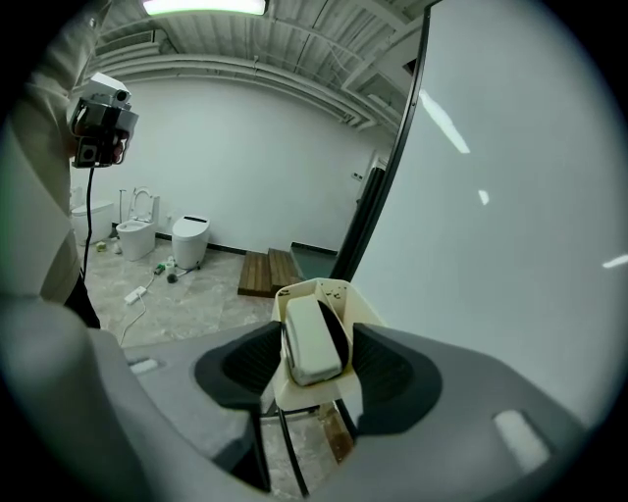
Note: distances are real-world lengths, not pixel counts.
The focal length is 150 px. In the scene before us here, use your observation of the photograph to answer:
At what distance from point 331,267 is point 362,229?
6.728 feet

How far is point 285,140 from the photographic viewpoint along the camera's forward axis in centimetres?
185.8

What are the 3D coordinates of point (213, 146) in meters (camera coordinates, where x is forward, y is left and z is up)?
(1.594, 1.435, 1.471)

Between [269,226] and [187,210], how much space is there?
1.30 metres

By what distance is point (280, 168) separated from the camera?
78.33 inches

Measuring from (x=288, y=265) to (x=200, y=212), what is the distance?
1.56 m

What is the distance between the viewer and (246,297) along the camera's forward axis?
145.0 cm

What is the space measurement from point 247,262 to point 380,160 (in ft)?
9.43

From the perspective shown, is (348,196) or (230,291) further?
(348,196)

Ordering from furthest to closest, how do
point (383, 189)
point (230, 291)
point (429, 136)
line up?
point (230, 291)
point (383, 189)
point (429, 136)

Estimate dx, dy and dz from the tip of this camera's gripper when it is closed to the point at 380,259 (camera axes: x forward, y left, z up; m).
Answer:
(0.059, -0.084, 0.042)

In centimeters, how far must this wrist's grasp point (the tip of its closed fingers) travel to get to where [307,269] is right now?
181.2

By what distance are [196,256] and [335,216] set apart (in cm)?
215.2

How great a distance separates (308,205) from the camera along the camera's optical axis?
7.625 ft

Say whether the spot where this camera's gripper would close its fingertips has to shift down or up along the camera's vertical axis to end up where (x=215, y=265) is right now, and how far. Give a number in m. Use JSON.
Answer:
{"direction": "down", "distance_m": 0.146}

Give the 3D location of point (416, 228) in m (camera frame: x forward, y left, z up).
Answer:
(0.127, -0.099, 0.021)

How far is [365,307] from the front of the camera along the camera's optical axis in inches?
6.64

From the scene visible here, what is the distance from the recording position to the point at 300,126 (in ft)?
6.02

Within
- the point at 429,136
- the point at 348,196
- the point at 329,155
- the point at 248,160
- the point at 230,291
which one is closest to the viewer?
the point at 429,136

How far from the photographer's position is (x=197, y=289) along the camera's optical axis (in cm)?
124.7

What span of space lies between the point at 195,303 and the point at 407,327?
62.28 inches

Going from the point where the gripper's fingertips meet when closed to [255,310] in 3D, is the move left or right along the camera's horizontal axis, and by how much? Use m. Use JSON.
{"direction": "left", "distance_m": 0.574}

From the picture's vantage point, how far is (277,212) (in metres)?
2.22

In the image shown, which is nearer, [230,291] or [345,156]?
[230,291]

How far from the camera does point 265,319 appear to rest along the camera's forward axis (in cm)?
127.7

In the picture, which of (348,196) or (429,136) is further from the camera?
(348,196)

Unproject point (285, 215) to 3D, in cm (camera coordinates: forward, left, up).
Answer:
(227.3, 47.0, 55.4)
